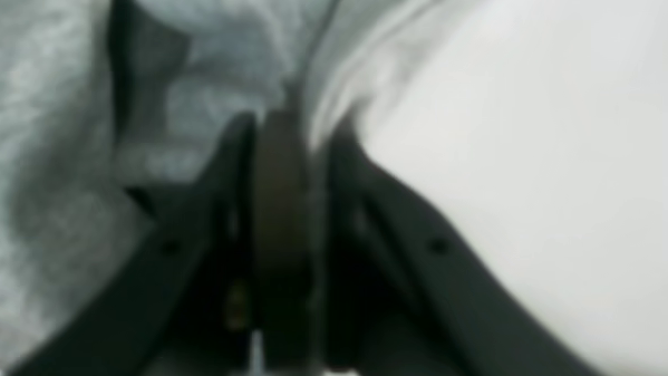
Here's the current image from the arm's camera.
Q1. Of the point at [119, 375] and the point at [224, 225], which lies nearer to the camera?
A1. The point at [119, 375]

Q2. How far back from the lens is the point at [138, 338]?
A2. ~6.7 cm

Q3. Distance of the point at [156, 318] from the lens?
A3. ~7.0 cm

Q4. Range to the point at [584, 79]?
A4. ~13.6 cm

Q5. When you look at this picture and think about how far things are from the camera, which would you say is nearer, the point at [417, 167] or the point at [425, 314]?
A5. The point at [425, 314]

